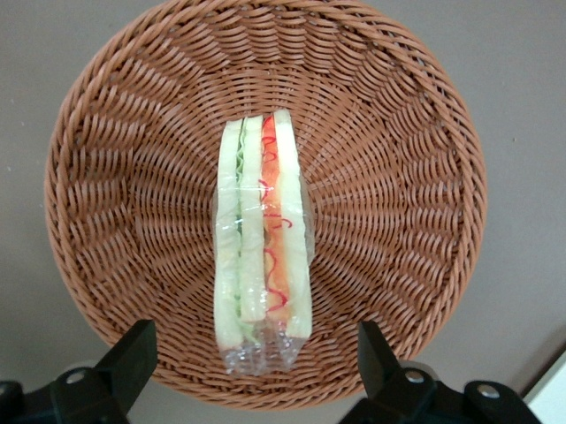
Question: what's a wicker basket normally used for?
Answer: It's normally used for holding or carrying things like food or household items.

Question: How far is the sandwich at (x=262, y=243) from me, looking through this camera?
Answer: About 184 millimetres from the camera.

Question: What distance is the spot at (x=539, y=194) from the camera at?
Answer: Roughly 281 millimetres.

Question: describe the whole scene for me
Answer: A round brown wicker basket sits on a plain grey surface, seen from above, with a sandwich in clear plastic wrap lying in it. Two black gripper fingers reach in from the bottom edge, and a pale flat-edged object is partly visible at the lower right.

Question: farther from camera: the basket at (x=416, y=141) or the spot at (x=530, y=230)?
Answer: Looks like the spot at (x=530, y=230).

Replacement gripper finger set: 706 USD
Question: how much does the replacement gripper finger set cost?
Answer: The replacement gripper finger set costs 706 USD.

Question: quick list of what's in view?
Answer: wrapped sandwich, wicker basket, black gripper fingers, grey surface, pale object at the corner

